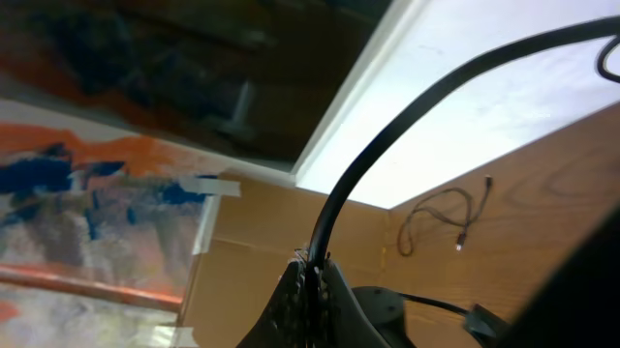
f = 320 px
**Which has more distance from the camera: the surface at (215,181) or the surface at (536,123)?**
surface at (215,181)

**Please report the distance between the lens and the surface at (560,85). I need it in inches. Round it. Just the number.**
18

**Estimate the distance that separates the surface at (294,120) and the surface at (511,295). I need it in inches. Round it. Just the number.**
33

